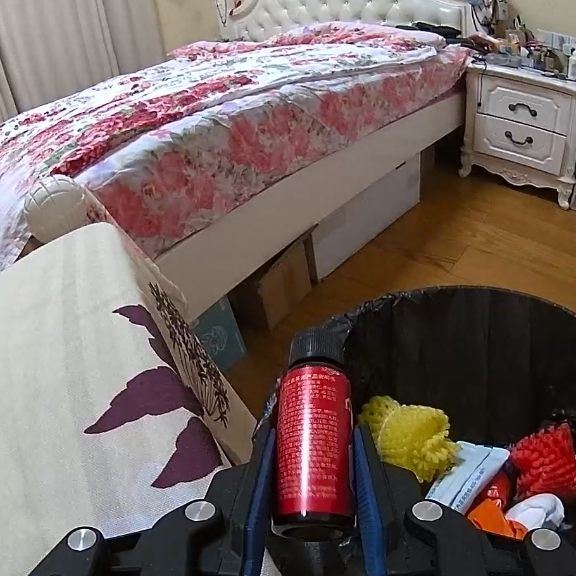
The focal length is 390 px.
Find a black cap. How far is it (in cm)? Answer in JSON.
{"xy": [317, 345], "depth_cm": 12.9}
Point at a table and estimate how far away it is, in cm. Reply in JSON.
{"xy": [18, 389], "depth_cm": 16.5}
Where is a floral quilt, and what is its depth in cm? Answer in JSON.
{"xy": [214, 123], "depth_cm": 59.8}
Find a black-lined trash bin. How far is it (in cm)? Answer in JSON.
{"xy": [480, 326], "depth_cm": 27.9}
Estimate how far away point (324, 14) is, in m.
1.673
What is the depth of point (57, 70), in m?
1.751
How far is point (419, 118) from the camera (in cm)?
114.8
